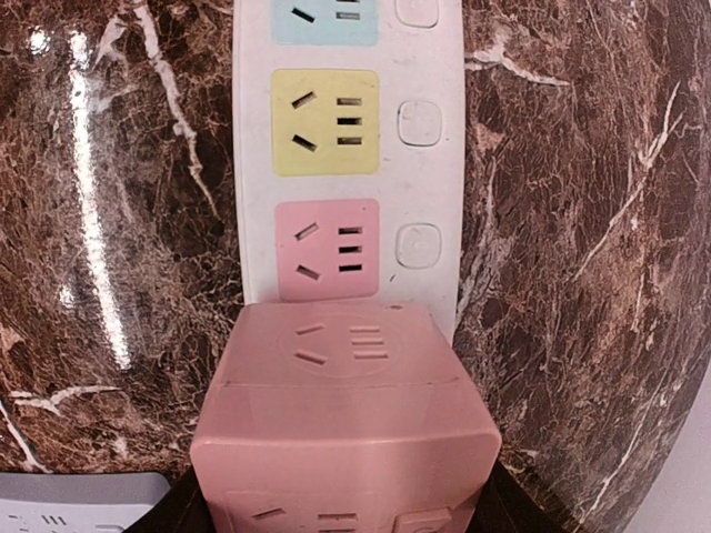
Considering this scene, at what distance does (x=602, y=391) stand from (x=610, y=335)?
50 mm

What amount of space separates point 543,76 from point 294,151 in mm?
131

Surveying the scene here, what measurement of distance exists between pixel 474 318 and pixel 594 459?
227 millimetres

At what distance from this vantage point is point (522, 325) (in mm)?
189

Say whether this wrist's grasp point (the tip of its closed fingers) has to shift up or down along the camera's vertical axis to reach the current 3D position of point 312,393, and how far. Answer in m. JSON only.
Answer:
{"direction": "up", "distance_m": 0.027}

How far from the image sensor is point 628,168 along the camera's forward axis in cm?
17.7

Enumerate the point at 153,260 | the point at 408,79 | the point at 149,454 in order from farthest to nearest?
the point at 149,454
the point at 153,260
the point at 408,79

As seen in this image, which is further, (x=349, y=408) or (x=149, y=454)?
(x=149, y=454)

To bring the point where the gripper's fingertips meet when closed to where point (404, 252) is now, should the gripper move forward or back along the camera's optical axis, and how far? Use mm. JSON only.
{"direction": "forward", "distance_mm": 40}

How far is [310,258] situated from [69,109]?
116 mm

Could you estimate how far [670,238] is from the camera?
7.98 inches

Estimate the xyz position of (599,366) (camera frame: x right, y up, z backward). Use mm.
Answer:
(176, -69, -217)

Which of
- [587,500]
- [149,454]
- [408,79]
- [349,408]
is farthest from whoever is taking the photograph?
[587,500]

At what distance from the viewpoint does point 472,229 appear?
166 millimetres

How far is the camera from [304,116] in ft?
0.37

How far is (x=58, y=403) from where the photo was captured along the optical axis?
0.15m

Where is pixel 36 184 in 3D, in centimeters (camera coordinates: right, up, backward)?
(-12.8, 3.4, -11.9)

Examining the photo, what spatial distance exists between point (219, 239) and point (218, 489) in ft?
0.33

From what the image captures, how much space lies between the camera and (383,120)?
0.393 feet

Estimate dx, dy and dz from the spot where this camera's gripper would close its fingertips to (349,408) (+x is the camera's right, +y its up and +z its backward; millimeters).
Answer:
(0, 25, 24)

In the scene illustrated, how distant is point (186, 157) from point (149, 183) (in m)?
0.02

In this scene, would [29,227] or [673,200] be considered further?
[673,200]

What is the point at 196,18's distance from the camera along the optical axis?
0.384 ft

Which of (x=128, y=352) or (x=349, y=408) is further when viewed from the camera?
(x=128, y=352)

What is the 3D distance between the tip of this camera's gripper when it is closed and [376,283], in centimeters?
6.2

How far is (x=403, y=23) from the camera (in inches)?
4.48

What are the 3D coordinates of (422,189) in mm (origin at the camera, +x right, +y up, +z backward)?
(27, 27, -130)
